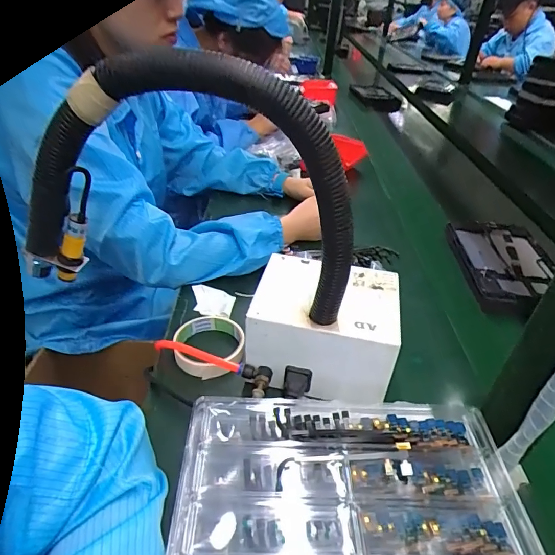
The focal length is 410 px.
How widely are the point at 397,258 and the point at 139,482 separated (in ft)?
1.760

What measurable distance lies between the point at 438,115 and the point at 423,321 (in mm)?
1937

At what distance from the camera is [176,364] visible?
495 mm

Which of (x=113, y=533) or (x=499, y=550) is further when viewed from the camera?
(x=499, y=550)

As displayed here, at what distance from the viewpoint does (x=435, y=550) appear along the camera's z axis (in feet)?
1.012

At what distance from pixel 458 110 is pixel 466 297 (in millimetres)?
1943

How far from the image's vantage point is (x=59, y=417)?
0.299m

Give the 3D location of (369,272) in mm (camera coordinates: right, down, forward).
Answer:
(110, -6, 487)

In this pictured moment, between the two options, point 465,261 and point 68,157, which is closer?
point 68,157

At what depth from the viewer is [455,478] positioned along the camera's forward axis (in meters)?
0.350

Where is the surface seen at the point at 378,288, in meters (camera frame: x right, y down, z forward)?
(0.116, 0.013, 0.469)

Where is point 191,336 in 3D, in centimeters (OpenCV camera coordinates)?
(-11.5, 7.8, 54.5)

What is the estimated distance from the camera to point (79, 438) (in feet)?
0.989

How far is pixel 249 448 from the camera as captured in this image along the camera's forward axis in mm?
356

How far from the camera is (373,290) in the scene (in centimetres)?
46.5

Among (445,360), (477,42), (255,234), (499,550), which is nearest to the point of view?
(499,550)

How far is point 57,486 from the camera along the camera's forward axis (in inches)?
11.12

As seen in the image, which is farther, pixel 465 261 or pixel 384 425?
pixel 465 261

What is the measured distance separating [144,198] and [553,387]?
1.780ft

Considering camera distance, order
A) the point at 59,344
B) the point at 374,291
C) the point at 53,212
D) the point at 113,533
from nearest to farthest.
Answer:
the point at 113,533
the point at 53,212
the point at 374,291
the point at 59,344

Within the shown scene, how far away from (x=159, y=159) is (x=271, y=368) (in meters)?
0.576

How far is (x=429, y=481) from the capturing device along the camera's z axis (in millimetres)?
348

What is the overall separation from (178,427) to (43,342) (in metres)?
0.464
